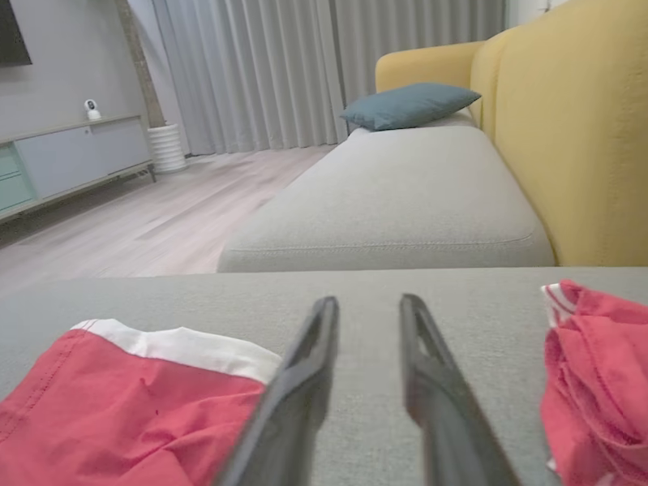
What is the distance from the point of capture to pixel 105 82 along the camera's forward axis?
3.228m

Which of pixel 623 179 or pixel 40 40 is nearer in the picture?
pixel 623 179

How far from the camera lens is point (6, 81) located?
254.1cm

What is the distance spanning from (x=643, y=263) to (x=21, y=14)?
3450mm

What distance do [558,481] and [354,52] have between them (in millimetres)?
3885

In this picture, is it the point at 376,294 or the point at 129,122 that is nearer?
the point at 376,294

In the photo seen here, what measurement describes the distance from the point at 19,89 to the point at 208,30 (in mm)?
1784

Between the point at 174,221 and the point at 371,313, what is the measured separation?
198.0 centimetres

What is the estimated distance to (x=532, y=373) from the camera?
9.55 inches

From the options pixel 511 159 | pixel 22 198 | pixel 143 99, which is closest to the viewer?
pixel 511 159

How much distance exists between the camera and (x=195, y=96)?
4112 millimetres

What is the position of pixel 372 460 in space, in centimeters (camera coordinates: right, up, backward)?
(2.6, -11.9, -20.8)

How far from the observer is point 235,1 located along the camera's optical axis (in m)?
3.697

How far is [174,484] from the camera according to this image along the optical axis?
0.571 feet

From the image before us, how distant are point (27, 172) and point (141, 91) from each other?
1512 mm

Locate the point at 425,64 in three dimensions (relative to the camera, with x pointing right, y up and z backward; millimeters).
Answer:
(671, 1174, -2664)

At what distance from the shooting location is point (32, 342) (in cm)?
40.2

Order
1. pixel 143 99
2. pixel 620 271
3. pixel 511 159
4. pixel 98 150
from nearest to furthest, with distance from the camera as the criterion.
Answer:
pixel 620 271 → pixel 511 159 → pixel 98 150 → pixel 143 99

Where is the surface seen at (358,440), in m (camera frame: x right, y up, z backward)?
(0.019, -0.114, -0.221)

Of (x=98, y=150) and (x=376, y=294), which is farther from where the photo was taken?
(x=98, y=150)

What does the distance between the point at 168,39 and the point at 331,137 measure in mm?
1737

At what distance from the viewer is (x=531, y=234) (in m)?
0.589

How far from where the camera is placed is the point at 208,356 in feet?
0.813
